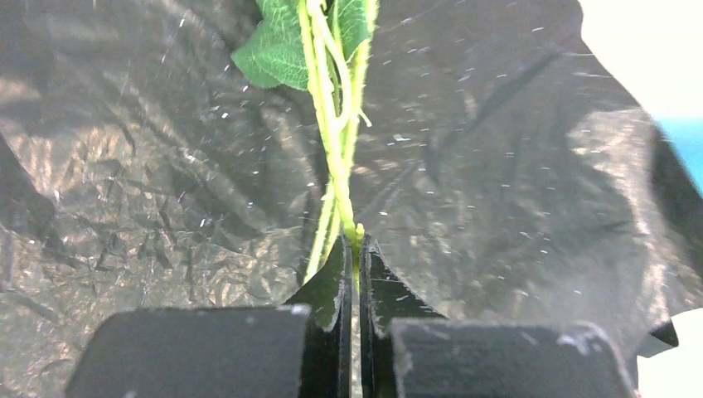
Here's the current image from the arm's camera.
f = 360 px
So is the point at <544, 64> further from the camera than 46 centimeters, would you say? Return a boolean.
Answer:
False
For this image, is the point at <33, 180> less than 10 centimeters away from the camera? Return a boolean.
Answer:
False
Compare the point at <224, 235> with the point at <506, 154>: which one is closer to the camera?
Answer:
The point at <224, 235>.
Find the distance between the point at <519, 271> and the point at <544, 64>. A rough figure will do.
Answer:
16 centimeters.
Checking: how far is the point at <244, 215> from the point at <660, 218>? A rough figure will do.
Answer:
33 centimeters.
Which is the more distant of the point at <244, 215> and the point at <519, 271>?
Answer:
The point at <519, 271>.
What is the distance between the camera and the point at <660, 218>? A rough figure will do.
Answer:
29 centimeters.
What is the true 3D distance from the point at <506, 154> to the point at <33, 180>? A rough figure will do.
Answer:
27 centimeters.
